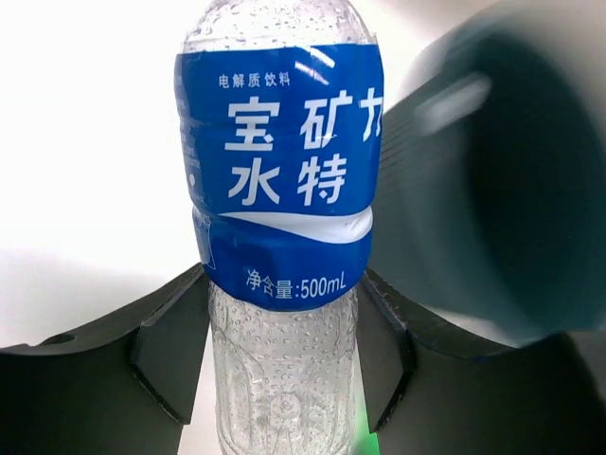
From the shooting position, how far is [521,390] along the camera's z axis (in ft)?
0.109

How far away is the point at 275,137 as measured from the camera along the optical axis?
0.081 m

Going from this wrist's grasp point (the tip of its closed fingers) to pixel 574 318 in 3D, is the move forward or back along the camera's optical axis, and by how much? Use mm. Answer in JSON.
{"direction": "forward", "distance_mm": 124}

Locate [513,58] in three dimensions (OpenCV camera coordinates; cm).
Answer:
(16.8, -13.3, 28.4)

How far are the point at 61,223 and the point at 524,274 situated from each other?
16.69 inches

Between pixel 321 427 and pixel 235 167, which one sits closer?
pixel 235 167

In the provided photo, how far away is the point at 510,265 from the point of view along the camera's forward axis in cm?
35.0

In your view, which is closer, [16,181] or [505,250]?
[16,181]

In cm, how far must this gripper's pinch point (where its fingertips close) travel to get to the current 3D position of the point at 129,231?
26.2

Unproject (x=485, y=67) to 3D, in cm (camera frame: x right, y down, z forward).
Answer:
(14.7, -12.6, 28.5)

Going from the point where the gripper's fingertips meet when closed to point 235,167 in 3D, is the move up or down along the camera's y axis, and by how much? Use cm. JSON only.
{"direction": "up", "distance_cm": 3.1}

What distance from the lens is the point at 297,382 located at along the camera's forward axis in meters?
0.118

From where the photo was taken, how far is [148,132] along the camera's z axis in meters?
0.380

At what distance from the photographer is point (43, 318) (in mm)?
321

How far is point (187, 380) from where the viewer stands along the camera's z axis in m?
0.095

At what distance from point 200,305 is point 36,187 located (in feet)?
1.021

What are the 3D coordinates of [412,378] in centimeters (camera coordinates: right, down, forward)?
(1.6, 2.1, 5.2)

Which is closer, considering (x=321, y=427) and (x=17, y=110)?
(x=321, y=427)

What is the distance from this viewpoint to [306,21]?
0.078 m

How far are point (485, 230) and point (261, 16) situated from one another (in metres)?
0.375

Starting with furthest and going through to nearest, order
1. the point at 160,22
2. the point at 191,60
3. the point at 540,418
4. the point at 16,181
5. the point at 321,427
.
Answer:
the point at 160,22 → the point at 16,181 → the point at 321,427 → the point at 191,60 → the point at 540,418

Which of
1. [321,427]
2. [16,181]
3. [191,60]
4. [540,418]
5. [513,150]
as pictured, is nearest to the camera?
[540,418]

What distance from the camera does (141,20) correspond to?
0.392 m

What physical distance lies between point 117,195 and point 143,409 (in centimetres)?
33.1

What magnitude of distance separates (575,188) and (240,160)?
13.85 inches

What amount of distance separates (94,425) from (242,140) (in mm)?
59

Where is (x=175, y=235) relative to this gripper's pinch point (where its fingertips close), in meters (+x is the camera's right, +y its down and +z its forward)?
(-0.117, -0.012, 0.228)
